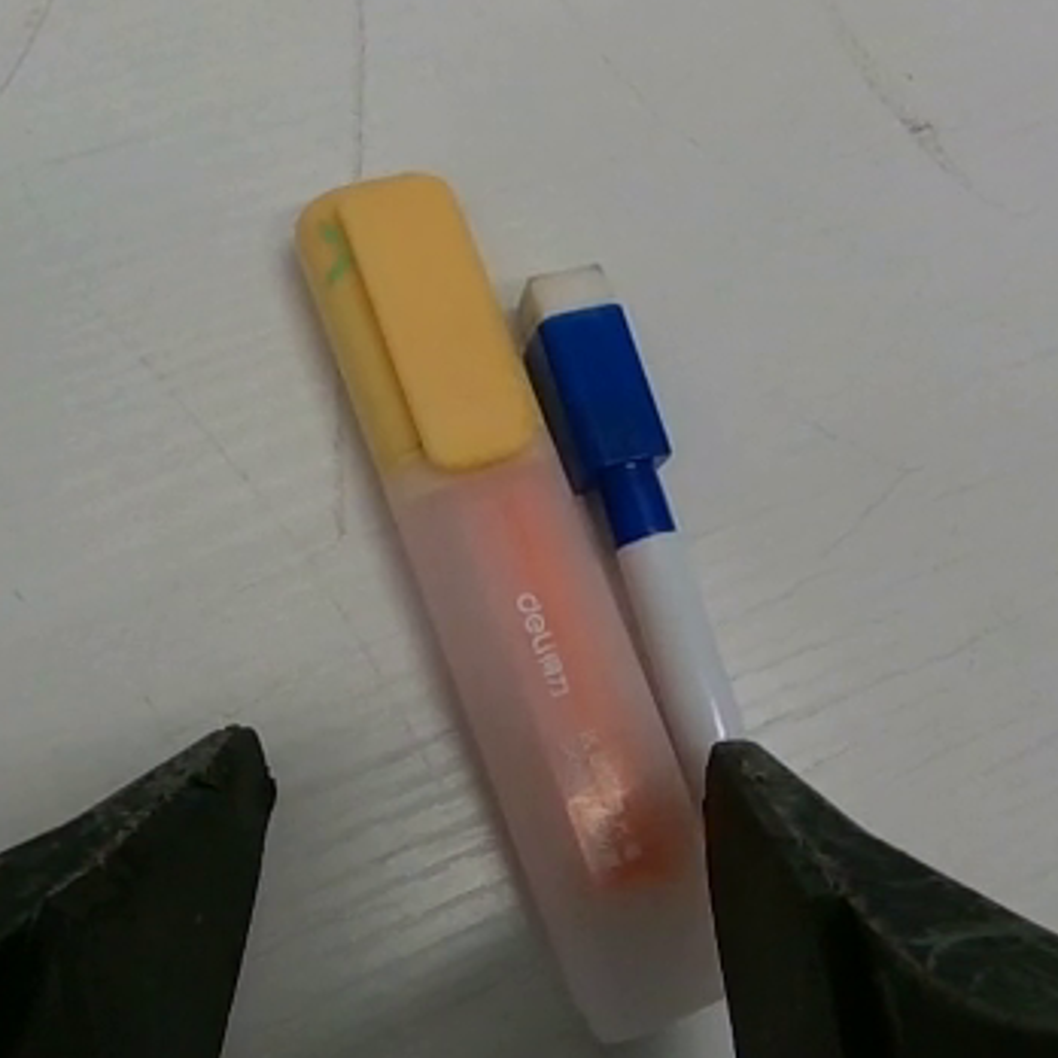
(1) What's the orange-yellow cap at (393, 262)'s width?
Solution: About 23 millimetres.
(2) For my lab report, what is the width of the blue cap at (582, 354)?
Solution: Probably around 15 millimetres.
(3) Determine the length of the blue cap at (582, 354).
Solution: I'd put the blue cap at (582, 354) at 39 millimetres.
